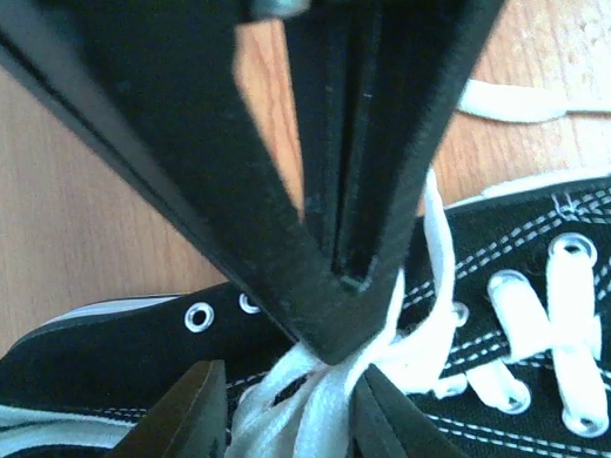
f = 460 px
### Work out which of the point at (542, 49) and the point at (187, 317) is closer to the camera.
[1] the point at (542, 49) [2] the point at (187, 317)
2

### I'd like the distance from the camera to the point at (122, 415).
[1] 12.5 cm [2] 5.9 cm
1

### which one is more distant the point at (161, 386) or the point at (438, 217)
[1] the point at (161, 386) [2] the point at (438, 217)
1

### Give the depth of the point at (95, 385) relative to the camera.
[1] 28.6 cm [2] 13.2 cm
2

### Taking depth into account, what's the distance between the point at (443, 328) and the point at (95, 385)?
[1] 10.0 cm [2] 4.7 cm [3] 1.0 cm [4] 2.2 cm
1

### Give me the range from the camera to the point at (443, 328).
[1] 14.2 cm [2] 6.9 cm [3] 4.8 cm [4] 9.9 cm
4

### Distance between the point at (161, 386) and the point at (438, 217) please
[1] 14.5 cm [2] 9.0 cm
2

